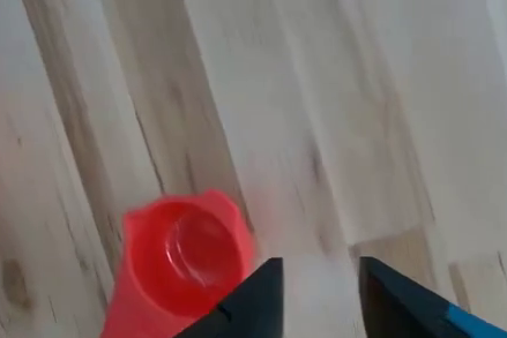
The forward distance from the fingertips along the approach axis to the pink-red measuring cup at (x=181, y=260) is 3 in.
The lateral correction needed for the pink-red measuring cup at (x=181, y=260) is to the left.
